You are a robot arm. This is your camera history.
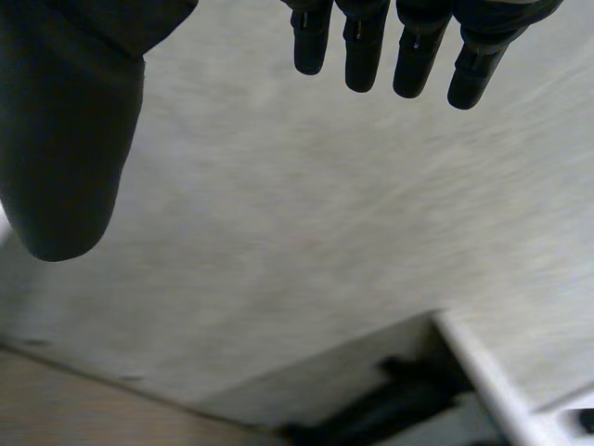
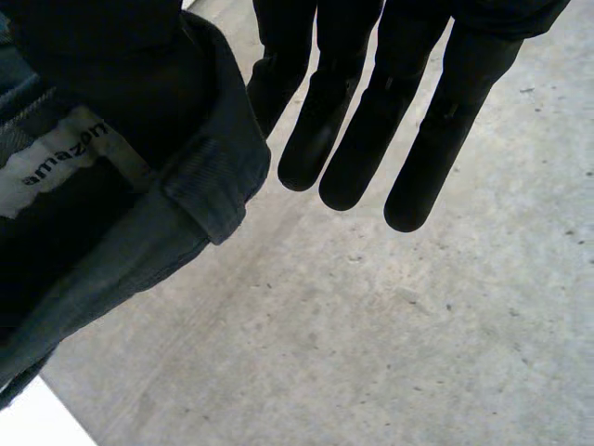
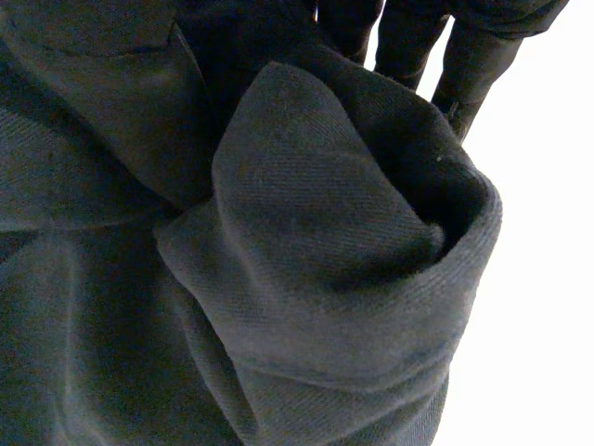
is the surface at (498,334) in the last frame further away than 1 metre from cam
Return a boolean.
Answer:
False
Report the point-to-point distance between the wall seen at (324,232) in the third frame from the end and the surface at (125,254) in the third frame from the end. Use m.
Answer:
0.427 metres
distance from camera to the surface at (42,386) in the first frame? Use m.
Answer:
0.824 metres
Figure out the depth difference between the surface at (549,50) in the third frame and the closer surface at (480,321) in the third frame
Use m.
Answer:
0.164 metres
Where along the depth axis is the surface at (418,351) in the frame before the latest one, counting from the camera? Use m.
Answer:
0.645 metres
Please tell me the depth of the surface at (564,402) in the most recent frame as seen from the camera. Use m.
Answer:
0.477 metres
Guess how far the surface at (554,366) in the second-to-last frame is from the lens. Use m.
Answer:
0.607 metres
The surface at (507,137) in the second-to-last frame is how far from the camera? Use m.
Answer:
0.743 metres
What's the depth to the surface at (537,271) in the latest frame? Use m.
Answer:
0.533 metres
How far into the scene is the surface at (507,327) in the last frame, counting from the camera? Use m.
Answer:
0.505 metres
